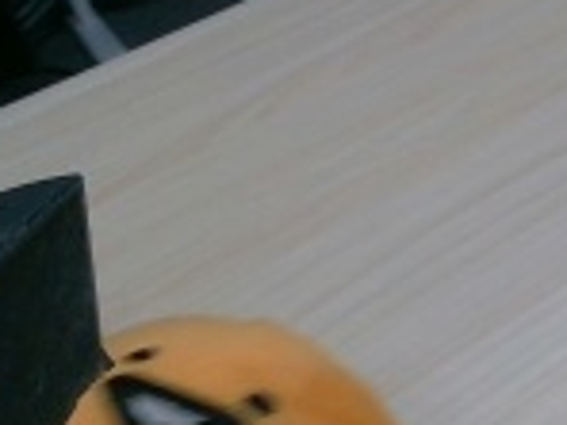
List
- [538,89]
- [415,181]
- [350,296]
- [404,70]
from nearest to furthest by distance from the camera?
1. [350,296]
2. [415,181]
3. [538,89]
4. [404,70]

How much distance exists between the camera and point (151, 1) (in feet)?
6.90

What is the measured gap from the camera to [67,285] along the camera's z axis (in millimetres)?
91

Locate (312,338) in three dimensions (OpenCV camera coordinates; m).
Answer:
(0.011, 0.043, 0.290)

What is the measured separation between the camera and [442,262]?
0.990 feet

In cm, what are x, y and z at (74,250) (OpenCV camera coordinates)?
(-2.2, 0.4, 9.2)

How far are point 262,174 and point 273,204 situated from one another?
0.02 metres

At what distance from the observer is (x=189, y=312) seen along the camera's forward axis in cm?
31.4

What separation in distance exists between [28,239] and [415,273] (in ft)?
0.76

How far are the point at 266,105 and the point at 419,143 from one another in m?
0.09

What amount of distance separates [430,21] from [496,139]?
0.362ft

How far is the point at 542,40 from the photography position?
39.3 centimetres

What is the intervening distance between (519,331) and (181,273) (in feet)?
0.43

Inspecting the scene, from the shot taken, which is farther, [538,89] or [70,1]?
[70,1]

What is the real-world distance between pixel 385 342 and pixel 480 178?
8.8cm

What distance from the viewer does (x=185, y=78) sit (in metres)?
0.44

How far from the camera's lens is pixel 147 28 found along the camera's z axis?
2.00 meters

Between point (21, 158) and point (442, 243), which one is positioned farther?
point (21, 158)

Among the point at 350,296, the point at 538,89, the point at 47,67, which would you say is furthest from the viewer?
the point at 47,67

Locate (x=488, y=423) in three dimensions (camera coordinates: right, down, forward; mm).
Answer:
(62, 63, 249)

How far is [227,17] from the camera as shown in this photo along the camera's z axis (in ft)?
1.59

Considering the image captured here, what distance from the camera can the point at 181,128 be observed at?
1.339ft

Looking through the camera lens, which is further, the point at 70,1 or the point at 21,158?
the point at 70,1
